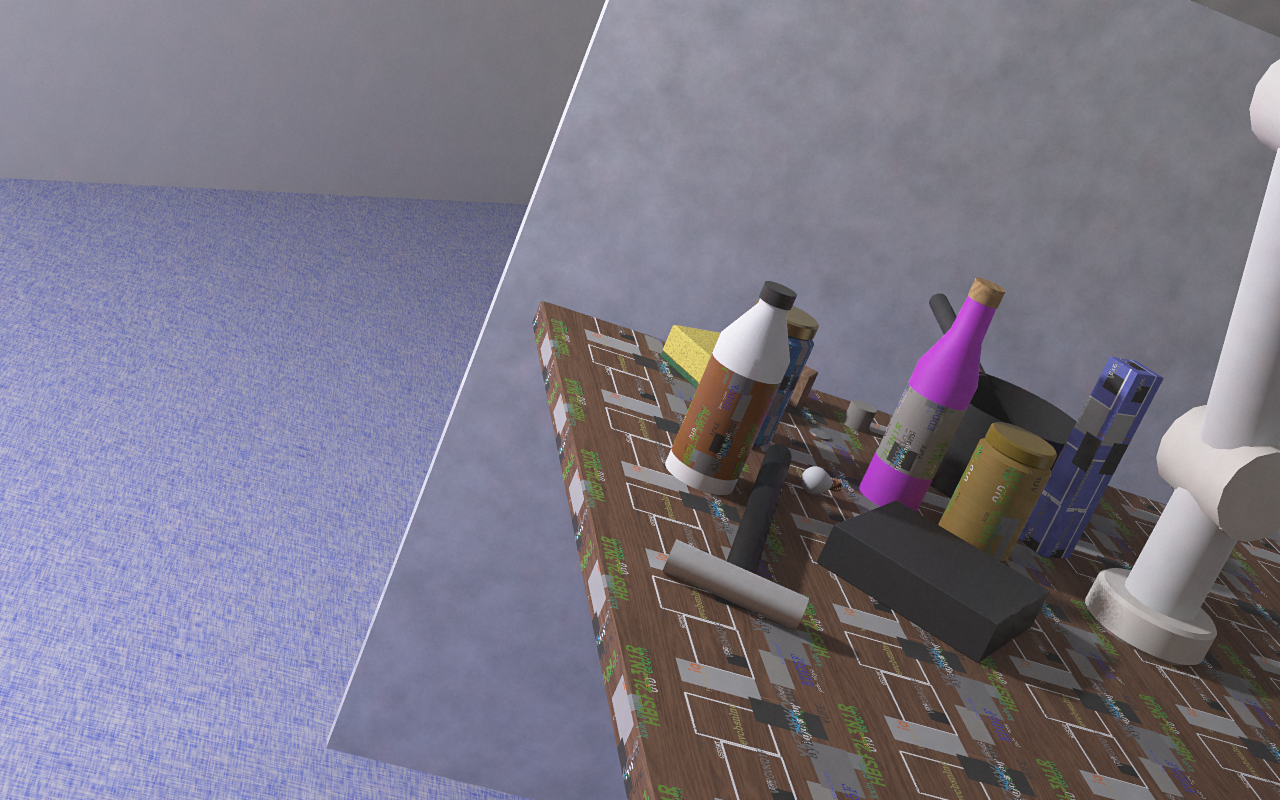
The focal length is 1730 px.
What's nearer the camera in this picture, the hammer at (746, 553) or the jar at (999, 489)? Answer: The hammer.
Length of the straight line joining the hammer at (746, 553) and the bottle at (932, 405), in metres? Answer: ~0.34 m.
From where this photo was taken, how far away is the spot at pixel (615, 305), in metres? Answer: ~2.07 m.
camera to the spot at pixel (1084, 59) distance pls
(in metres) Answer: ~2.03 m.
